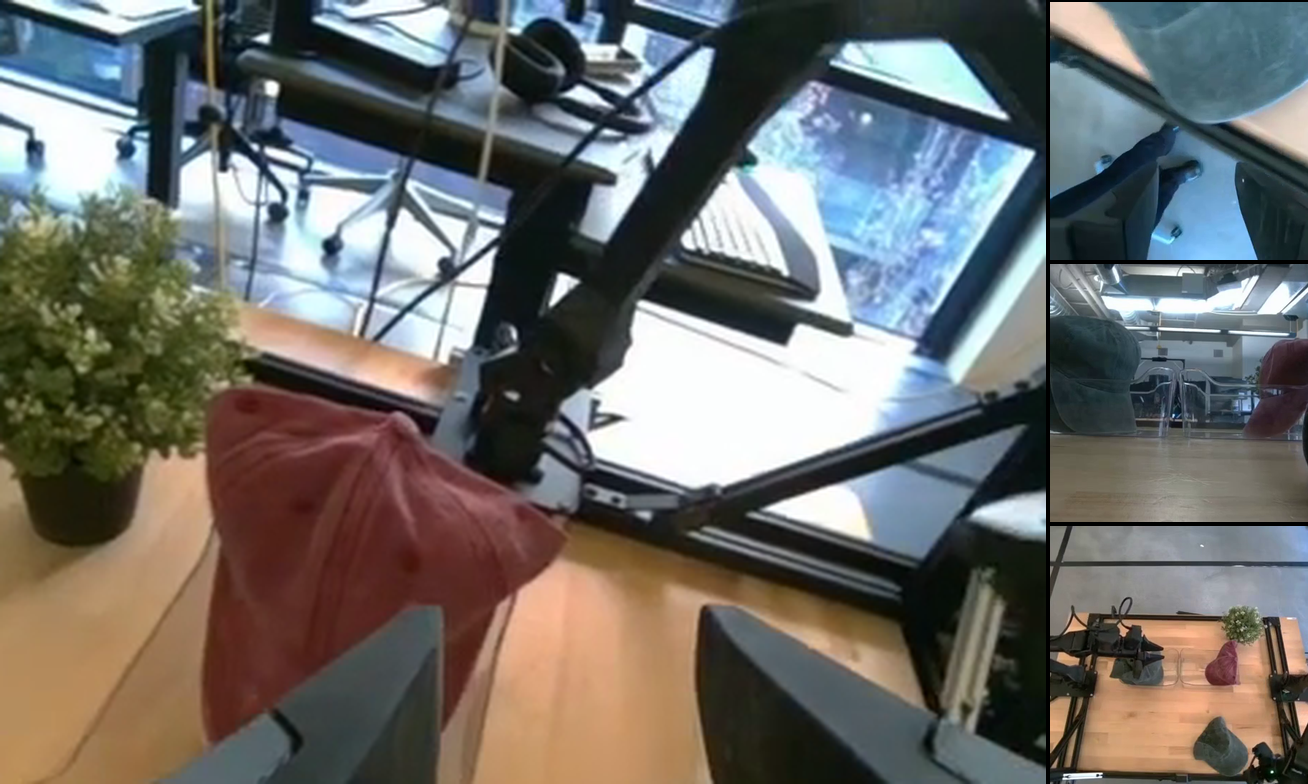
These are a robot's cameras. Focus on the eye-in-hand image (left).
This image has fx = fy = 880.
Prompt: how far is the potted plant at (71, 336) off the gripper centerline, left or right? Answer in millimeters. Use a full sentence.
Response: The left-right offset of the potted plant at (71, 336) with respect to the end effector is 211mm to the left.

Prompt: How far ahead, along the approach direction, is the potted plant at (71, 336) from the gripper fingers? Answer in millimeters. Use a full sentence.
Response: The approach depth from the fingertips to the potted plant at (71, 336) is about 340mm.

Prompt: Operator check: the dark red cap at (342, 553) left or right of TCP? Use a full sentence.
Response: With respect to the fingers, the dark red cap at (342, 553) is located on the left.

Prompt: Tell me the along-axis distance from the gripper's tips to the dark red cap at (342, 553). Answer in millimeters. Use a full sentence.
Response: In the pointing direction, the distance still to close between the jaws and the dark red cap at (342, 553) is 272mm.

